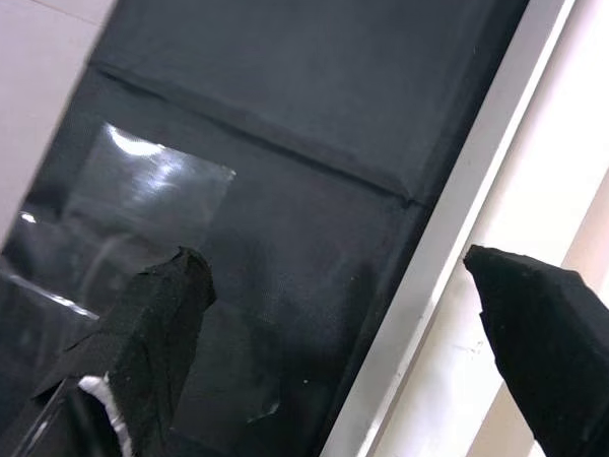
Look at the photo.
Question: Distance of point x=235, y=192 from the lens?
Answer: 0.17 m

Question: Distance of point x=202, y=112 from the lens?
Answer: 0.16 m

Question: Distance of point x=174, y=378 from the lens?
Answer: 0.08 m

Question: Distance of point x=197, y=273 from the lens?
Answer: 0.09 m

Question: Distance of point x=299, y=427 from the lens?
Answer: 0.16 m

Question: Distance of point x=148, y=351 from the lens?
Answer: 0.07 m

